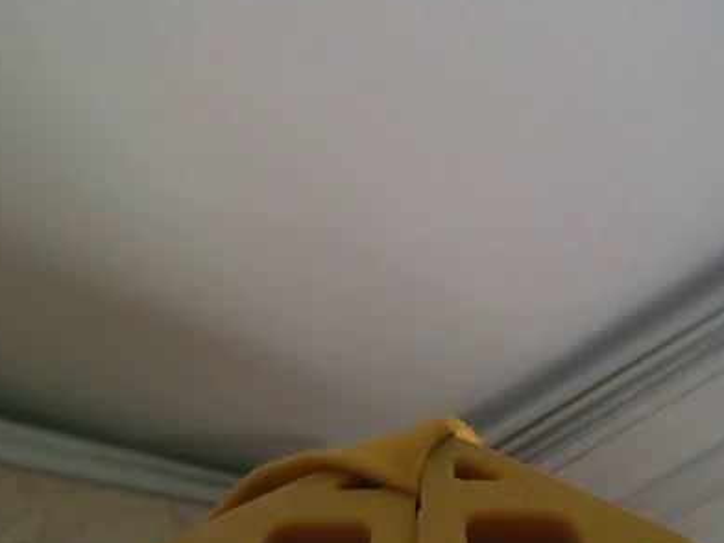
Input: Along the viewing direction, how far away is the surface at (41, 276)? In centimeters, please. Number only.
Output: 64.1
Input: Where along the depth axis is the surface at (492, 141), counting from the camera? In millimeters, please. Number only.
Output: 655
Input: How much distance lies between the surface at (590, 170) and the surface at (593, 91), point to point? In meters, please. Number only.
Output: 0.106
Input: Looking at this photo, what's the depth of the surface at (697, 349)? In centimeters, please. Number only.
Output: 91.7
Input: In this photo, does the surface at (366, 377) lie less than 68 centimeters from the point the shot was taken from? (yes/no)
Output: no
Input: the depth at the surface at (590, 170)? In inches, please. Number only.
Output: 28.5
